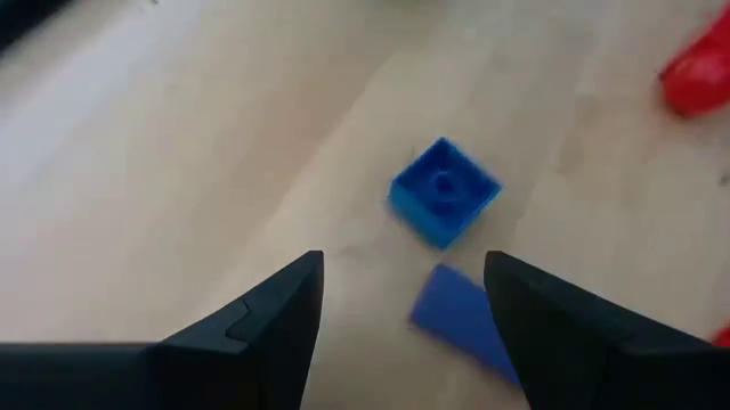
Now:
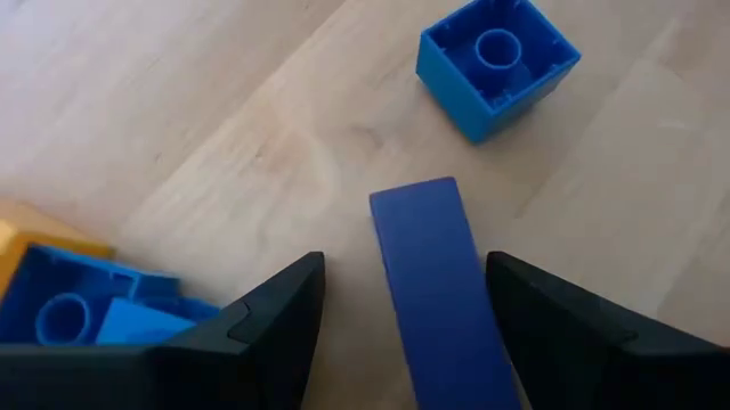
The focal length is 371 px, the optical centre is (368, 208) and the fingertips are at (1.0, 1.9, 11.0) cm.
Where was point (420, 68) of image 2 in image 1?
[394, 203]
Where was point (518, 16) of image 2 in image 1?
[455, 161]
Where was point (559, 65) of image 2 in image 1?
[490, 193]
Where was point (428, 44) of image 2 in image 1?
[396, 186]
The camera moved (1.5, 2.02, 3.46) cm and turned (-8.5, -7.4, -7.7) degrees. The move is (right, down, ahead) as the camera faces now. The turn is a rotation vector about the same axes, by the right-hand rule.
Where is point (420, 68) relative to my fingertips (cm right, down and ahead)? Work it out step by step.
Same point in image 1: (394, 203)
Lens distortion: small
Corrected for the turn = (394, 203) rotated by (8.5, 7.4, 7.7) degrees = (448, 154)
Disparity in y = 154 - 68 = 86 px
Pixels from centre = 154 - 208 = -54 px
Depth = (focal length * move down - pixels from centre * move ahead) / disparity = (371 * 2.02 - (-54) * 3.46) / 86 = (749.42 - (-186.84)) / 86 = 936.26 / 86 = 10.9 cm
Right of the camera = (x - centre x) * depth / focal length = (420 - 368) * 10.9 / 371 = 1.5 cm
Down from the camera = (y - centre y) * depth / focal length = (68 - 208) * 10.9 / 371 = -4.1 cm
Offset = (right, down, depth) - fingertips = (1.5, -4.1, 10.9) - (1.0, 1.9, 11.0) = (0.5, -6.0, -0.1) cm
Would closing now pinch that exact spot? no
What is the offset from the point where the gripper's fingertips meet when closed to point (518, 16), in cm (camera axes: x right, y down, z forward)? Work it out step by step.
Same point in image 1: (455, 161)
Lens distortion: small
Corrected for the turn = (455, 161) rotated by (8.5, 7.4, 7.7) degrees = (521, 117)
Disparity in y = 117 - 16 = 101 px
Pixels from centre = 117 - 208 = -91 px
Depth = (focal length * move down - pixels from centre * move ahead) / disparity = (371 * 2.02 - (-91) * 3.46) / 101 = (749.42 - (-314.86)) / 101 = 1064.28 / 101 = 10.5 cm
Right of the camera = (x - centre x) * depth / focal length = (518 - 368) * 10.5 / 371 = 4.2 cm
Down from the camera = (y - centre y) * depth / focal length = (16 - 208) * 10.5 / 371 = -5.4 cm
Offset = (right, down, depth) - fingertips = (4.2, -5.4, 10.5) - (1.0, 1.9, 11.0) = (3.2, -7.3, -0.5) cm
Would closing now pinch that exact spot? no
